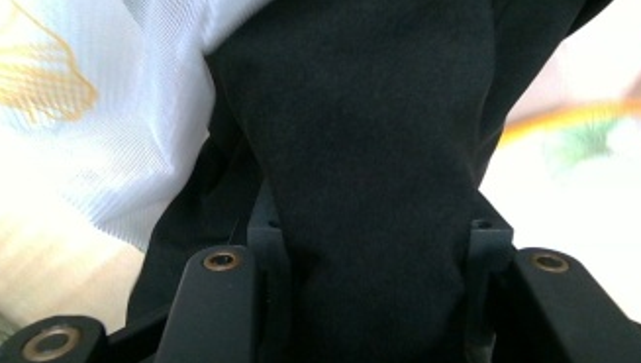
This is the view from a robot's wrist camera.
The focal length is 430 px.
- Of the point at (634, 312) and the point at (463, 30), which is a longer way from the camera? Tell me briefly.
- My answer is the point at (634, 312).
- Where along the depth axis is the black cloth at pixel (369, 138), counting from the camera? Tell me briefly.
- Approximately 3.2 inches.
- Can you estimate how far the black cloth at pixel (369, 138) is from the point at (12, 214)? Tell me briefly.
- approx 6.5 inches
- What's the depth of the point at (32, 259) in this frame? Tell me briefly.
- Its depth is about 6.8 inches.
